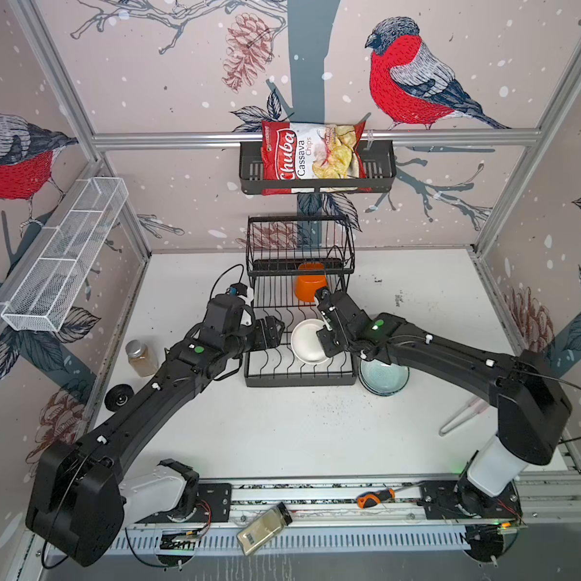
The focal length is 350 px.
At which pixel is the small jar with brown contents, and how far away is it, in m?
(142, 359), 0.878 m
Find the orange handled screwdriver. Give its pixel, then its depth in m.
(371, 499), 0.735 m
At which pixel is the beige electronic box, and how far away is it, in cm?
(253, 536), 67.6 cm
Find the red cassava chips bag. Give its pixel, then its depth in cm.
(298, 158), 88.5 cm
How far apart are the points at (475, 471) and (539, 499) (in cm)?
28.3
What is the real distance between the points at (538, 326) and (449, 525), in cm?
58.5
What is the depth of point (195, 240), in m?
1.250
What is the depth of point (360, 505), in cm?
73.6
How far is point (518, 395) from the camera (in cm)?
44.4
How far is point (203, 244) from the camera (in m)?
1.266
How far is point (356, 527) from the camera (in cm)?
72.1
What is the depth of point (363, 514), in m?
0.735
